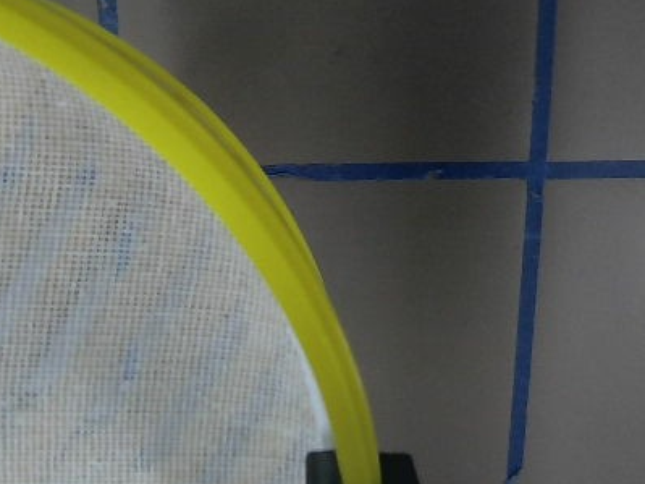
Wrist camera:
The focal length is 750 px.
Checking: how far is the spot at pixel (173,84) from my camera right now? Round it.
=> Around 13 centimeters.
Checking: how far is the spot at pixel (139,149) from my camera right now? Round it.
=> Around 14 centimeters.
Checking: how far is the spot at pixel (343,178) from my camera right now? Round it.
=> Around 43 centimeters.
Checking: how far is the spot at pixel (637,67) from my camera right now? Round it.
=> Around 42 centimeters.
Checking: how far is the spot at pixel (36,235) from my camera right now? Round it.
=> Around 14 centimeters.
